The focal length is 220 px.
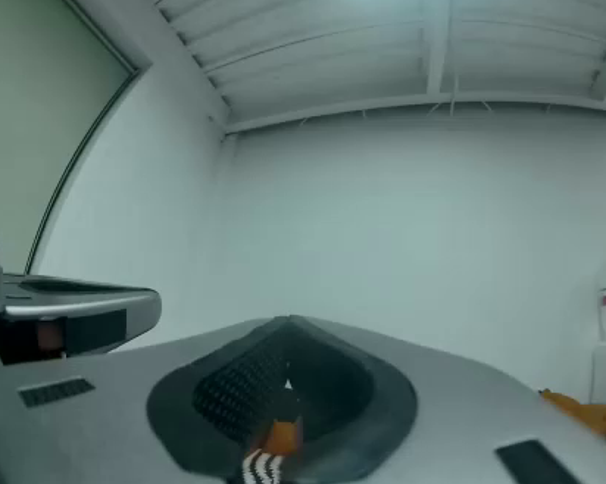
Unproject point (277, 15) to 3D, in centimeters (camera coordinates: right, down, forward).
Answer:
(-17.4, -155.4, 105.7)

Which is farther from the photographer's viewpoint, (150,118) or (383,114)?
(383,114)

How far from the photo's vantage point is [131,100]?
3.416 feet

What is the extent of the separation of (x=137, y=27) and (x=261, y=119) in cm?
126.2

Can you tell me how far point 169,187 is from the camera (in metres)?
1.466

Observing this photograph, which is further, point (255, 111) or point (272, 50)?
point (255, 111)

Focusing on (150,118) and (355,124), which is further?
(355,124)

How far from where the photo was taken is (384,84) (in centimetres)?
153.9

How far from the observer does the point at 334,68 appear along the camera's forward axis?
145.3cm

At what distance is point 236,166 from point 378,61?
1544 mm

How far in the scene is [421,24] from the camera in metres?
1.006

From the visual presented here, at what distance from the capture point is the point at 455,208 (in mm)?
1311

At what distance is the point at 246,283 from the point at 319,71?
1.769 meters

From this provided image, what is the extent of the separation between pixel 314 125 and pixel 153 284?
6.042ft

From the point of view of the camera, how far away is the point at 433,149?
1464mm

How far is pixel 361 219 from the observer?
57.88 inches

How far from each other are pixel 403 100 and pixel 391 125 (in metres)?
0.234

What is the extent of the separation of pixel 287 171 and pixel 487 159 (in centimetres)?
159.0

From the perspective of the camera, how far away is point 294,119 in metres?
1.923

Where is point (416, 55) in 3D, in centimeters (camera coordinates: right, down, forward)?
(91.6, -141.7, 125.0)

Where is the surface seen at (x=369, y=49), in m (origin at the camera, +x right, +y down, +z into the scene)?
(0.527, -1.437, 1.266)
